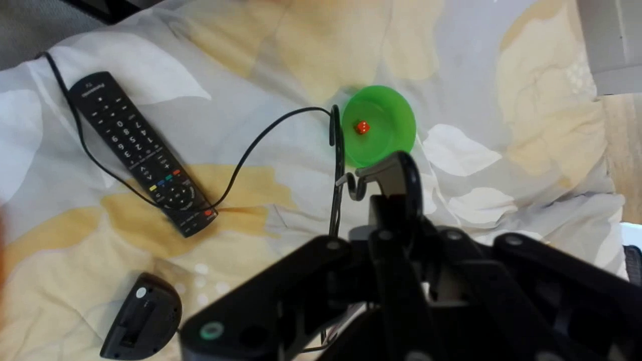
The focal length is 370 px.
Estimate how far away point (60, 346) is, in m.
0.43
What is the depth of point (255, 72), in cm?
47.3
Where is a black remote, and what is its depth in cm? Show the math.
Position in the image: (101, 101)
Opposite edges: (83, 78), (205, 226)
Size in pixels = √((205 - 83)² + (226 - 78)²) = 192 px
Physical size ≈ 21.3 cm
Distance = focal length × physical size / size in pixels = 370 × 21.3 / 192 = 41.0 cm
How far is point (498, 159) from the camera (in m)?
0.65
